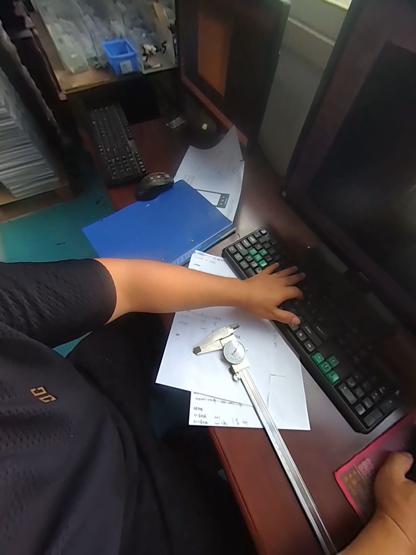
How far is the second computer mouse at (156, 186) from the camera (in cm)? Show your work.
Edge pixels: (136, 198), (170, 176)
True size ≈ 11.5 cm
Apparent size = sqrt((170 - 136)^2 + (198 - 176)^2) = 40 px
Focal length ≈ 210 px
Depth = focal length * true size / apparent size = 210 * 11.5 / 40 = 60.4 cm
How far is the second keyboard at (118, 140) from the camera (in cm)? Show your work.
Edge pixels: (104, 106), (127, 183)
True size ≈ 25.5 cm
Apparent size = sqrt((127 - 104)^2 + (183 - 106)^2) = 80 px
Depth = focal length * true size / apparent size = 210 * 25.5 / 80 = 66.9 cm
